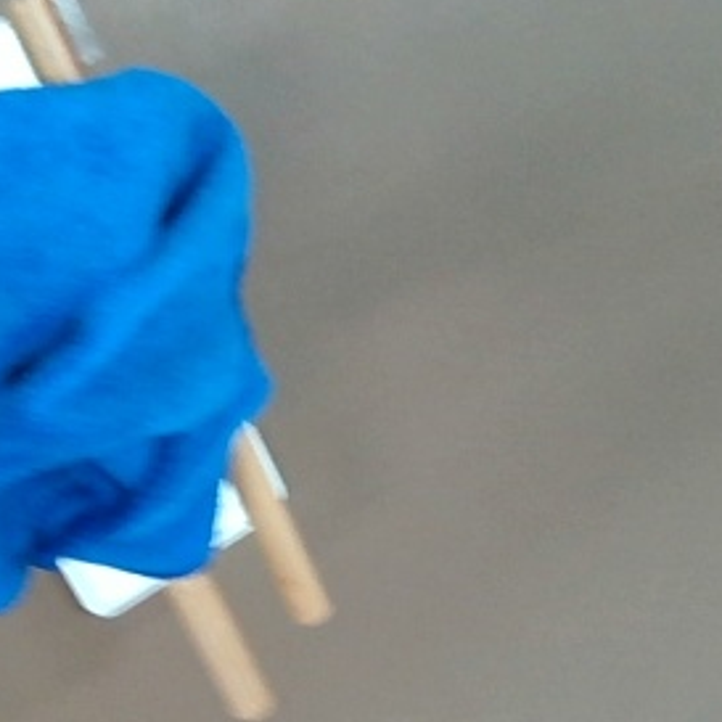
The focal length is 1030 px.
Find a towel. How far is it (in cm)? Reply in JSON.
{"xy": [64, 329], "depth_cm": 25.5}
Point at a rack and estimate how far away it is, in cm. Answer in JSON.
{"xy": [218, 646], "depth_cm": 34.4}
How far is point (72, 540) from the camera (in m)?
0.310
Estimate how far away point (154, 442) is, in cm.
30.3
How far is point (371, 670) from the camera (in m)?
0.528
